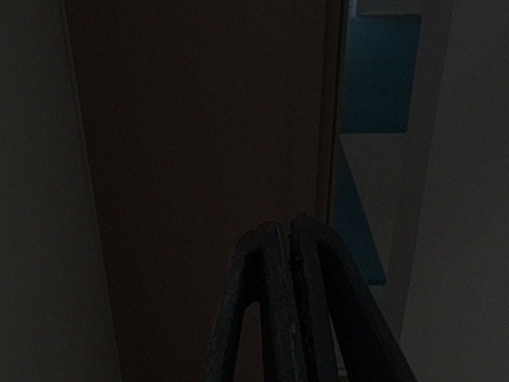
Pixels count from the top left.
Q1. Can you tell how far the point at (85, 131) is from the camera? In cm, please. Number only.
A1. 81.2

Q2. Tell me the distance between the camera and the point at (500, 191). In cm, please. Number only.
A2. 63.1

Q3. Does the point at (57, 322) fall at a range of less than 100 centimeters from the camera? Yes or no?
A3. yes

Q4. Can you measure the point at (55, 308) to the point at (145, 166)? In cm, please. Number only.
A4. 28.8

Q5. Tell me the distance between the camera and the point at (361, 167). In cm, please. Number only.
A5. 170.5

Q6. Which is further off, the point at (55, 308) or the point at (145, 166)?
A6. point at (145, 166)

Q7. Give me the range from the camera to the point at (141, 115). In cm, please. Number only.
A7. 83.1

